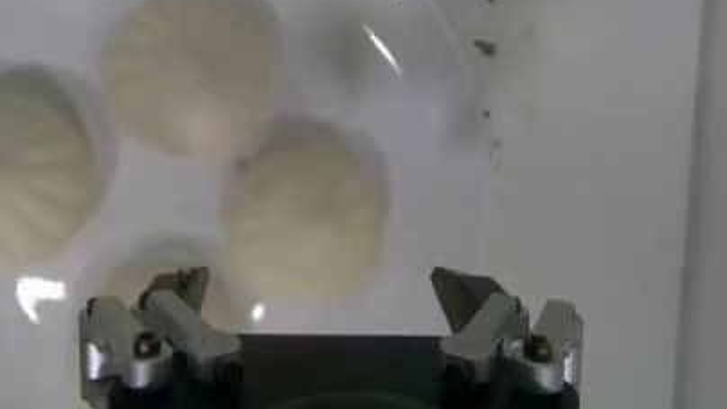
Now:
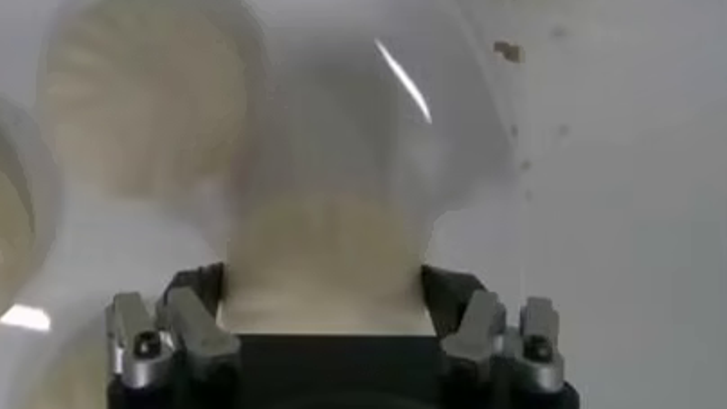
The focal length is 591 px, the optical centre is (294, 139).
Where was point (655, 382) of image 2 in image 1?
[601, 332]
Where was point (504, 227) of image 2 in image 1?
[472, 192]
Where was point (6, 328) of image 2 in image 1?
[68, 252]
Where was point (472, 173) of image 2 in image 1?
[447, 147]
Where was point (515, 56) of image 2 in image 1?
[491, 52]
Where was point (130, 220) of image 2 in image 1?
[168, 172]
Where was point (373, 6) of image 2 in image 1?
[370, 6]
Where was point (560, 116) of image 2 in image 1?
[527, 103]
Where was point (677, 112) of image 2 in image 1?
[631, 104]
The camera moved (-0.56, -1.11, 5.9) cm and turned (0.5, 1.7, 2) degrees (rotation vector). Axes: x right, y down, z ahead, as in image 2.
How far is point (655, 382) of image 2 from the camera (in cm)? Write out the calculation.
Same point in image 1: (601, 332)
Lens distortion: small
Without the rotation = (601, 332) rotated by (-0.5, -1.7, -2) degrees = (586, 324)
Shift in x = 586 - 655 = -69 px
Pixels from centre = 586 - 294 = 292 px
Depth = (focal length * move right - pixels from centre * move ahead) / shift = (591 * (-0.56) - 292 * 5.9) / (-69) = (-330.96 - 1722.8) / (-69) = -2053.76 / (-69) = 29.8 cm
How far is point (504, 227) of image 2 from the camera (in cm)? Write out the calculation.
Same point in image 1: (472, 192)
Lens distortion: small
Without the rotation = (472, 192) rotated by (-0.5, -1.7, -2) degrees = (455, 191)
Shift in x = 455 - 504 = -49 px
Pixels from centre = 455 - 294 = 161 px
Depth = (focal length * move right - pixels from centre * move ahead) / shift = (591 * (-0.56) - 161 * 5.9) / (-49) = (-330.96 - 949.9) / (-49) = -1280.86 / (-49) = 26.1 cm
